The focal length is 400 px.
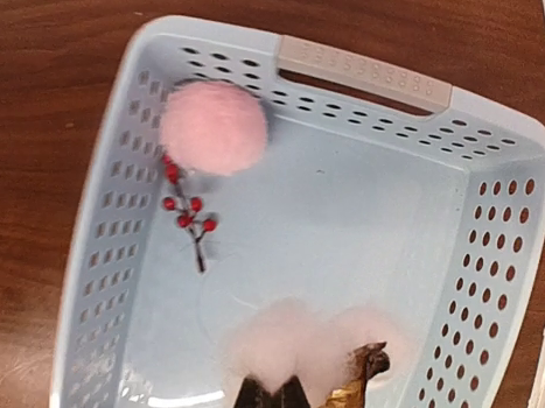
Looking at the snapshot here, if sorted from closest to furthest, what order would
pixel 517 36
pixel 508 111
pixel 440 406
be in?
1. pixel 508 111
2. pixel 440 406
3. pixel 517 36

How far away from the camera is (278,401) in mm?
81

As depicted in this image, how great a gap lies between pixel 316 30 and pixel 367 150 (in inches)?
3.38

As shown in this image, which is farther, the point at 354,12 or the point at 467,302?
the point at 354,12

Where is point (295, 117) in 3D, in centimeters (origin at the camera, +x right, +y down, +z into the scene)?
(1.4, -5.2, 23.5)

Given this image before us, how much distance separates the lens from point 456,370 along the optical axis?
192mm

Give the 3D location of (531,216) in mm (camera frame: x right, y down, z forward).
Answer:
(127, 8, 166)

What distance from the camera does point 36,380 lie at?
245 mm

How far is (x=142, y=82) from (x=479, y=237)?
0.663ft

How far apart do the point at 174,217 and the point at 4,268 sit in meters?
0.144

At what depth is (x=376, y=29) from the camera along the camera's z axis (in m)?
0.241

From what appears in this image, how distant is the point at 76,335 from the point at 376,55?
24.0 centimetres

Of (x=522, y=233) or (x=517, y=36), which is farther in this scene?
(x=517, y=36)

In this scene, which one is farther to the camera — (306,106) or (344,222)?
(344,222)

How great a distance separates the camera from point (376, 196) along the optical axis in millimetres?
238

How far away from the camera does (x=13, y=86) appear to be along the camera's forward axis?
243 mm

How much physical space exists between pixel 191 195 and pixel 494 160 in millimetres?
181

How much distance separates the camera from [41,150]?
0.243m

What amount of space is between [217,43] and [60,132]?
5.92 inches

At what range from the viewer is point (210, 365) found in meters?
0.241

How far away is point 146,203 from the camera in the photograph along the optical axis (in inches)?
8.80

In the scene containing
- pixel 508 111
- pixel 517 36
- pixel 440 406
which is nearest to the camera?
pixel 508 111

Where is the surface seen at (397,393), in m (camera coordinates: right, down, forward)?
(0.084, 0.129, 0.239)
